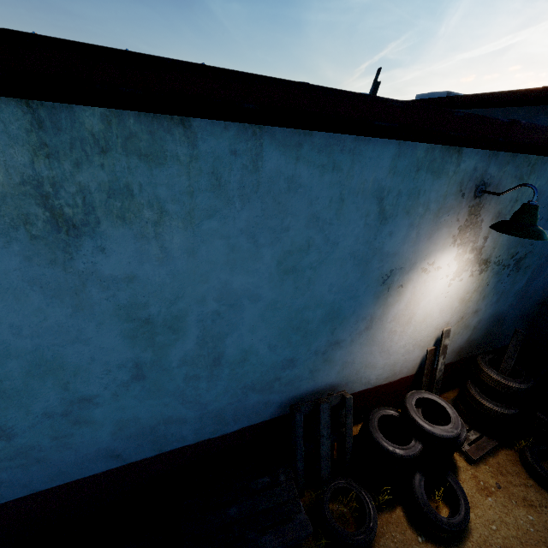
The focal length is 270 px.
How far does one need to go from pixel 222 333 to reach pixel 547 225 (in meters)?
4.61

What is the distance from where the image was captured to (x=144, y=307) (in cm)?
212

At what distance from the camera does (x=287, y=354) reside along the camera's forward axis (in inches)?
117

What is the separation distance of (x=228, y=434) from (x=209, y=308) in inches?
70.8

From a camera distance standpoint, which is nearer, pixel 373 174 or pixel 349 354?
pixel 373 174

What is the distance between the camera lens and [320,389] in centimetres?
350

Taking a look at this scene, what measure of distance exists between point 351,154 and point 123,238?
1.82 metres

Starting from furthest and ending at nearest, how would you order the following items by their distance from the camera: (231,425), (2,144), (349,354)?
1. (349,354)
2. (231,425)
3. (2,144)

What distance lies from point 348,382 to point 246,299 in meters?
2.14

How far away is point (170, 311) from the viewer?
2.21m

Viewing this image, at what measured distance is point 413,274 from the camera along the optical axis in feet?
10.4

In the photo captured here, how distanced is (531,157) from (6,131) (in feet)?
14.9

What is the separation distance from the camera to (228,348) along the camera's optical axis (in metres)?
2.62

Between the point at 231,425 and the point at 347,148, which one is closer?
the point at 347,148

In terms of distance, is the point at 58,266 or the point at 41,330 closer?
the point at 58,266

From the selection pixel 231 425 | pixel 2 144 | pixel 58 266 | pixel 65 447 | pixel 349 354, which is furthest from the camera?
pixel 349 354

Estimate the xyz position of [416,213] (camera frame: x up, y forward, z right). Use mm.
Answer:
(607, 2754, 1433)

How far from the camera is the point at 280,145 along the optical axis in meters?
1.95

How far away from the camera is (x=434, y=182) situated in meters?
2.66

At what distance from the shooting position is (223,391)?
2.85 metres

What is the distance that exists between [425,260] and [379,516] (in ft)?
10.2

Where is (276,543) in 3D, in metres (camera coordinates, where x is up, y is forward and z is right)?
(-2.60, 2.64, 0.03)

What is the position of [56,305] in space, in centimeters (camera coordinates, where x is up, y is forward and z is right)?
(-21, 187, -149)
